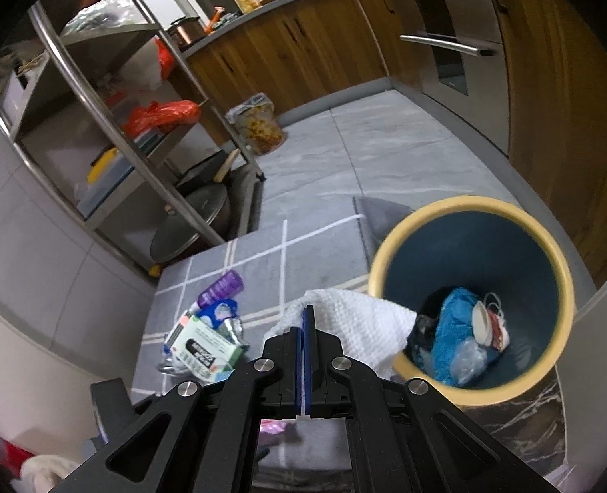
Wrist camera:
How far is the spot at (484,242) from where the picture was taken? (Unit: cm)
30 centimeters, roughly.
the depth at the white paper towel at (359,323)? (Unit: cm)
Estimated at 13 centimeters.
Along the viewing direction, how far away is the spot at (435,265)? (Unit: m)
I'd say 0.36 meters.
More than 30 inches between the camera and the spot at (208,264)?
nope
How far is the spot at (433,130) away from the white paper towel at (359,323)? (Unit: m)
They're about 1.01 meters apart.
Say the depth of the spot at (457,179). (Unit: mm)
Close to 636 millimeters.
